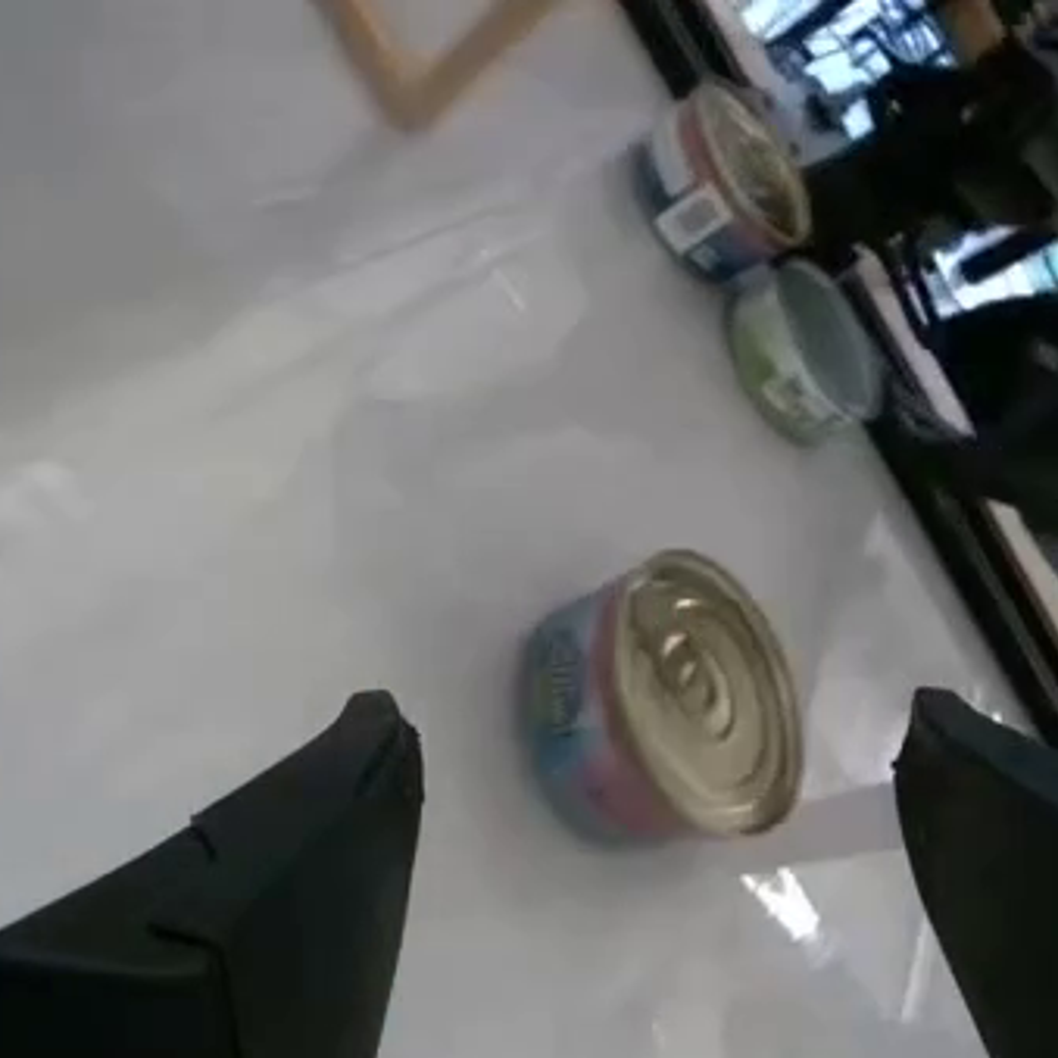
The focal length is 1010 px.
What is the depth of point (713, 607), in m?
0.303
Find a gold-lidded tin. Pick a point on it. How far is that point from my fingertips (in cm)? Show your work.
Where the fingertips would meet: pixel (655, 748), depth ≈ 11.0 cm
Gold-lidded tin: pixel (660, 688), depth ≈ 27.6 cm
Forward = object depth - fingertip depth = 27.6 - 11.0 = 16.6 cm
Right of the fingertips ≈ 1.7 cm
Down from the fingertips ≈ 1.3 cm
Distance = sqrt(forward^2 + right^2 + down^2) = sqrt(16.6^2 + 1.7^2 + 1.3^2) = 16.7 cm
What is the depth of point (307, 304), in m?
0.288
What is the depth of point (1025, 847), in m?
0.079
